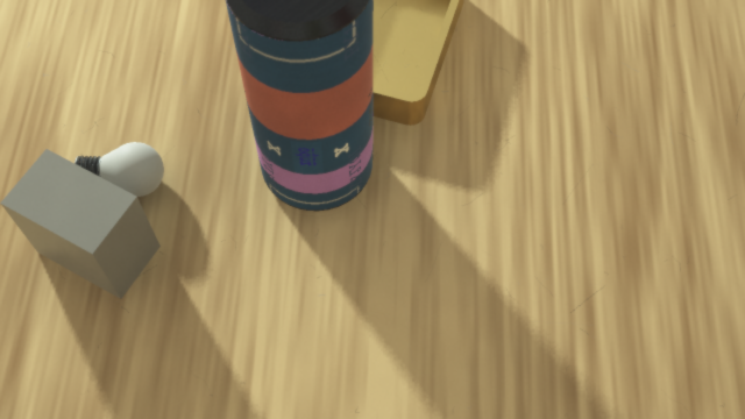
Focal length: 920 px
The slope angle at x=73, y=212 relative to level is 0 degrees.
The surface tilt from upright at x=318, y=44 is 0 degrees.
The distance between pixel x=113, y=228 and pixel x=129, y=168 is 5 centimeters.
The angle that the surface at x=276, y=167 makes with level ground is 90 degrees.
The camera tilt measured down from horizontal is 62 degrees.
